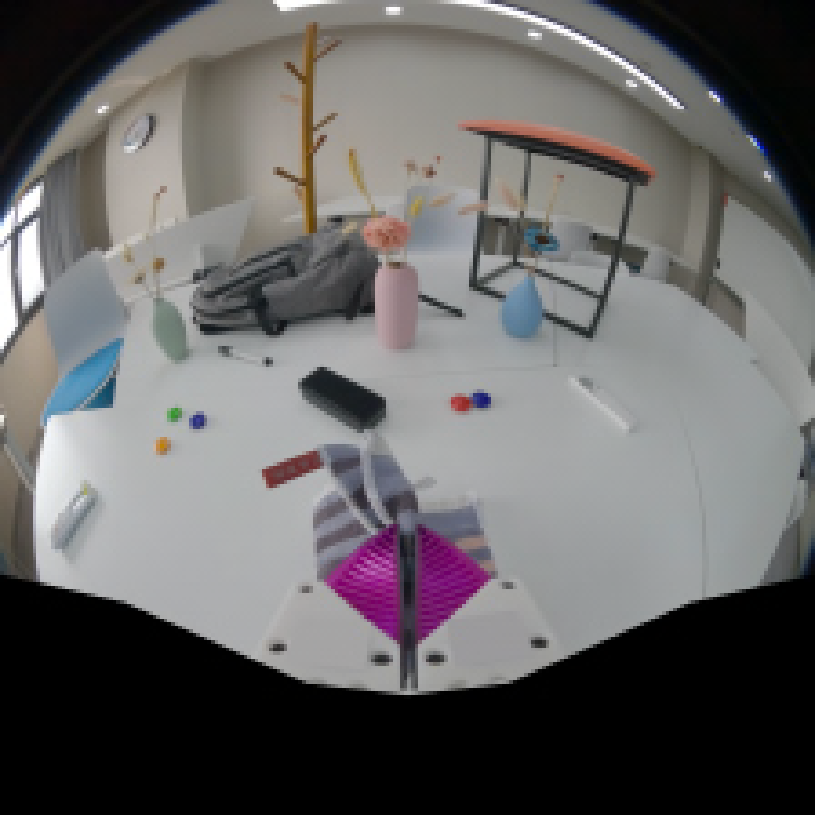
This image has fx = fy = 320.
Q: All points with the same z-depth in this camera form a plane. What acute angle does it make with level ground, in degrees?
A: 46
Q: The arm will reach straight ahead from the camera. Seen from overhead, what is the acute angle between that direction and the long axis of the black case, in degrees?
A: 57
